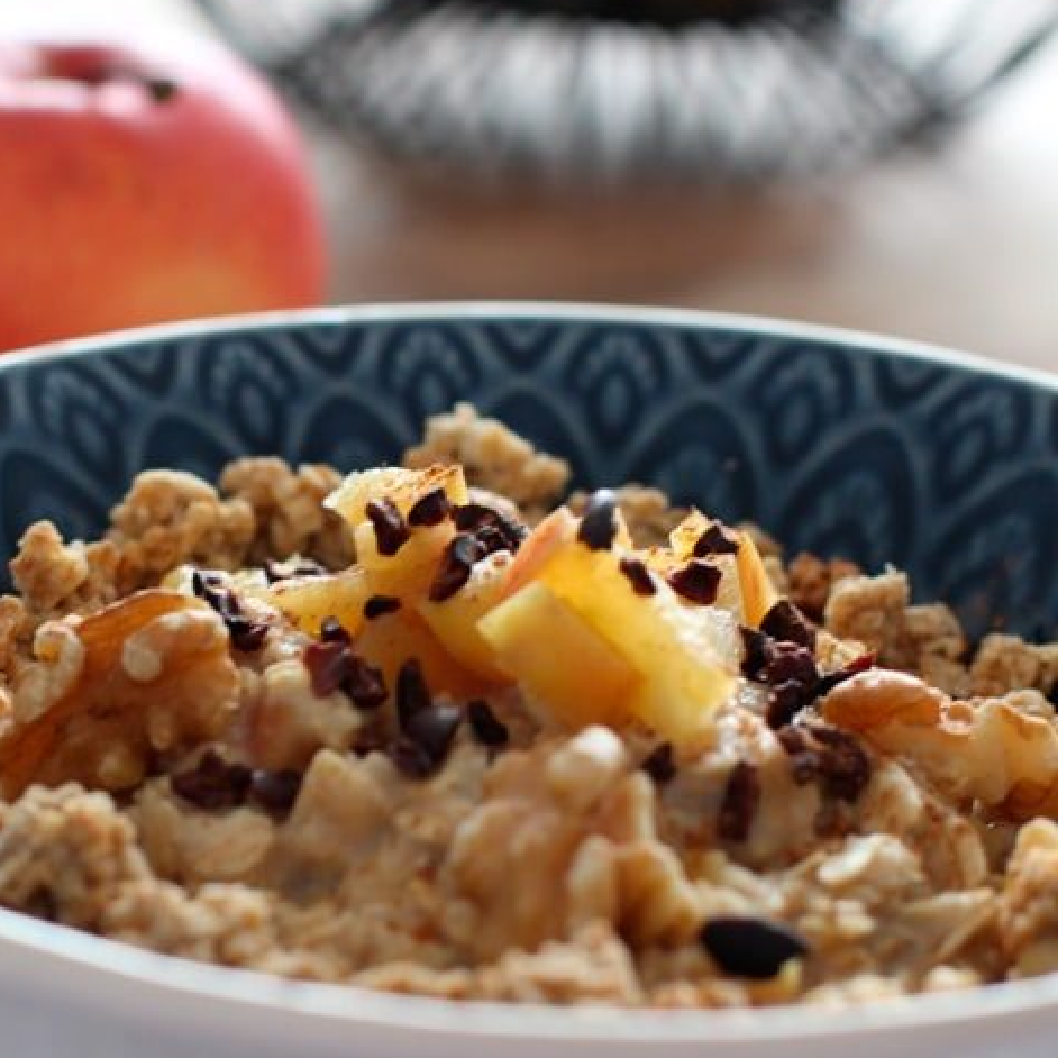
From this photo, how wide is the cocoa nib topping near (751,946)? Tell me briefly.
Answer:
The cocoa nib topping near (751,946) is roughly 0.5 centimeters across.
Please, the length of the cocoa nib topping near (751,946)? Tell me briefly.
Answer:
At full length, the cocoa nib topping near (751,946) measures close to 1.0 centimeters.
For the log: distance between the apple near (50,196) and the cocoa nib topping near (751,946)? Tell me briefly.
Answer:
The distance from the apple near (50,196) to the cocoa nib topping near (751,946) is 22.8 centimeters.
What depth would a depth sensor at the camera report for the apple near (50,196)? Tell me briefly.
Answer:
The apple near (50,196) has a depth from the camera of 52.0 centimeters.
